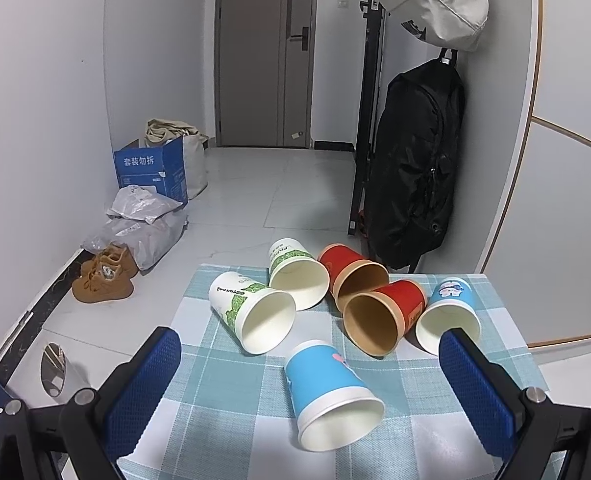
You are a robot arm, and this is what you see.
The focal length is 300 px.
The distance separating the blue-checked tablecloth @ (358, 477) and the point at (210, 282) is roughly 29 centimeters.
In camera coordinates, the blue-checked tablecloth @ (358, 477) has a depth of 18 centimeters.
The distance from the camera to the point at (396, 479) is 17 centimeters.
